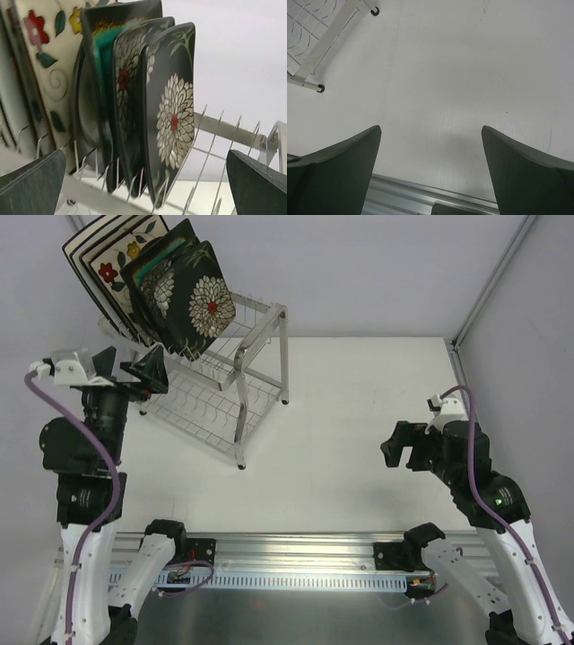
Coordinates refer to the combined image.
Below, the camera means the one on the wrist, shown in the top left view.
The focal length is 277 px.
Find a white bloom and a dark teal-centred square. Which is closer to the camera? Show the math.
White bloom: pixel (173, 116), depth ≈ 40.3 cm
Dark teal-centred square: pixel (105, 58), depth ≈ 27.9 cm
Depths: 27.9 < 40.3
Closer: dark teal-centred square
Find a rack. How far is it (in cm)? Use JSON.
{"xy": [133, 211], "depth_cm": 27.9}
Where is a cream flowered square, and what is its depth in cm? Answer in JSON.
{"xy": [47, 64], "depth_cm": 30.1}
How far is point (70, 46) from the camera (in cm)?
34.0
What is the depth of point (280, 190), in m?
0.091
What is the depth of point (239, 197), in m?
0.131
